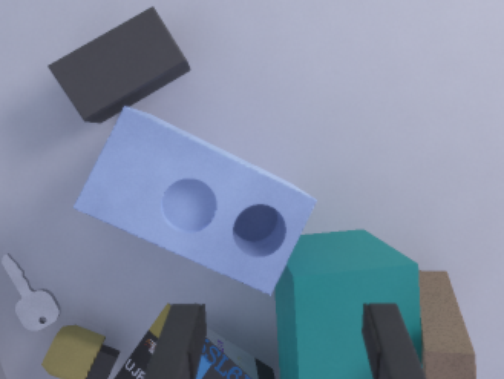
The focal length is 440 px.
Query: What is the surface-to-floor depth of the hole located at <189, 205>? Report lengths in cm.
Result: 0.6 cm
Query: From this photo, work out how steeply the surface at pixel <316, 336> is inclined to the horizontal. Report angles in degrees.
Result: 0 degrees
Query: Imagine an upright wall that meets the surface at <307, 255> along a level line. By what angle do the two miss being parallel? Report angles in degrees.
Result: 0 degrees
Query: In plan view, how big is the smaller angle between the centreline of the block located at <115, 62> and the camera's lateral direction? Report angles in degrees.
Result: 32 degrees
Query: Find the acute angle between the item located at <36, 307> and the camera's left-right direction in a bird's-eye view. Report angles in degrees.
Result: 63 degrees
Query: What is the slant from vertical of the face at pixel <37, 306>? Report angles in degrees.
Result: 90 degrees
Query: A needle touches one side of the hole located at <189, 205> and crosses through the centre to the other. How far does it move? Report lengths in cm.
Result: 2.4 cm
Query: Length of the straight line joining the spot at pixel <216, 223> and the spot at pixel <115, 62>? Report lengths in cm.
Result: 9.7 cm
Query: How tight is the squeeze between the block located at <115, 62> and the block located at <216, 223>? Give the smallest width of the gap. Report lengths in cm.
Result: 0.9 cm
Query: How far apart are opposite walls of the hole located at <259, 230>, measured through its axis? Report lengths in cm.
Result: 2.4 cm
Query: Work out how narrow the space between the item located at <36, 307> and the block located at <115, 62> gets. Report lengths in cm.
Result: 8.8 cm
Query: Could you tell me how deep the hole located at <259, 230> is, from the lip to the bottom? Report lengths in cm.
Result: 3.0 cm
